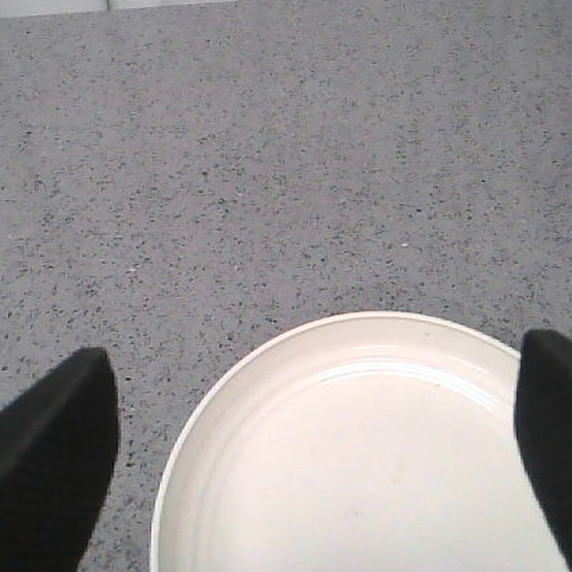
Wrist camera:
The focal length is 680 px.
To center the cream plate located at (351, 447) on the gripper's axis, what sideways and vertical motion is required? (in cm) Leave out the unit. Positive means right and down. 2.0, 14.7
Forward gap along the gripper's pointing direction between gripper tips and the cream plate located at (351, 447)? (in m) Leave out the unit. 0.154
